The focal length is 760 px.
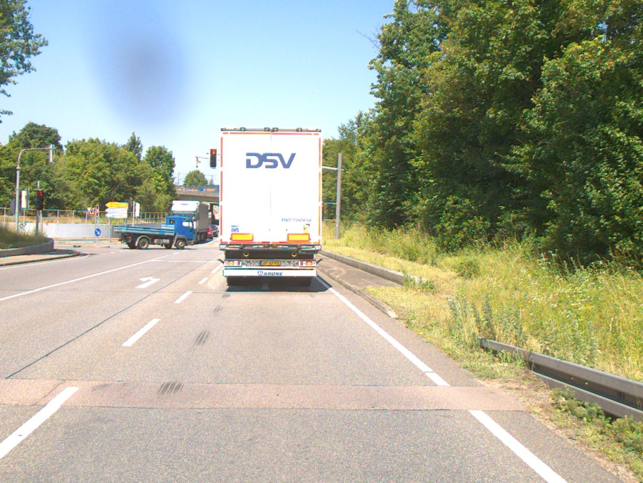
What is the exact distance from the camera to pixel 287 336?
36.1ft

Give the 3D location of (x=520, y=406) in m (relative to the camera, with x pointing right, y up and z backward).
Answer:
(1.74, -1.37, -6.76)

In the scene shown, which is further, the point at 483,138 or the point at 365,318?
the point at 483,138

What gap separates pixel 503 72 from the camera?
67.5ft

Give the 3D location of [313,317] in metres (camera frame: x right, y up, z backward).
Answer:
(-0.15, -1.29, -13.55)

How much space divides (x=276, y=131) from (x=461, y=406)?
41.6 ft

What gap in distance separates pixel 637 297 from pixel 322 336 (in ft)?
18.3

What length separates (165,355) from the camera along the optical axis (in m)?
9.09

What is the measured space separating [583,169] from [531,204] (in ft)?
19.9

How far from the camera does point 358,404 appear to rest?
267 inches

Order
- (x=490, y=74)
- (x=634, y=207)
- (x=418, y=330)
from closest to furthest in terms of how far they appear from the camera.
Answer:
(x=418, y=330) < (x=634, y=207) < (x=490, y=74)

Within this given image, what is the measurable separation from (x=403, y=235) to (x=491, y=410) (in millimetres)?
26175

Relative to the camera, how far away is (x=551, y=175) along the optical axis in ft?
66.2

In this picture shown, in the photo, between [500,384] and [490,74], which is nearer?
[500,384]

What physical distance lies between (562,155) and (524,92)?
601 cm

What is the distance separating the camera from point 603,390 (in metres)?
6.59

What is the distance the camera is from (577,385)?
7.06 meters

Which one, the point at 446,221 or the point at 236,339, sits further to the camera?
the point at 446,221

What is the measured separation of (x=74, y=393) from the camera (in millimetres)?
6854

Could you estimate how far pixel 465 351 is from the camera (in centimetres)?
973

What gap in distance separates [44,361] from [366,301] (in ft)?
30.1

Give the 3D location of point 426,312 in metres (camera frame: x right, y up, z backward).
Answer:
(1.95, -1.25, -14.23)

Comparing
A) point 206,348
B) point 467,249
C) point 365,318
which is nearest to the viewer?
point 206,348
